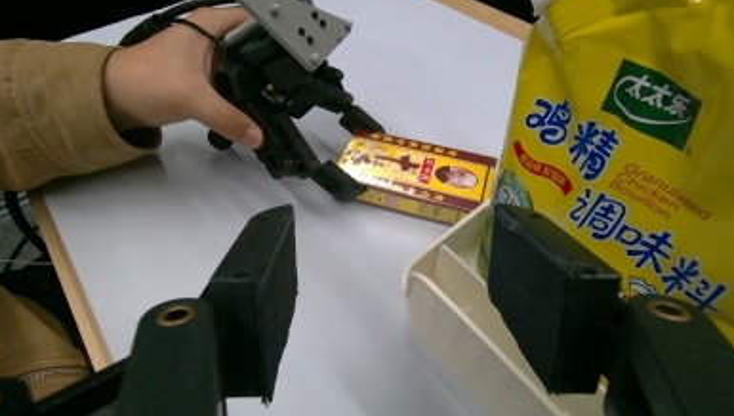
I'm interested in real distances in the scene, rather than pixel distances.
- Euclidean the spot at pixel column 580, row 75–the spot at pixel column 136, row 98: 279 mm
- Euclidean the spot at pixel column 351, row 54–the spot at pixel column 729, row 147: 415 mm
- Euclidean the spot at pixel column 117, row 291–the spot at pixel column 405, row 60: 366 mm
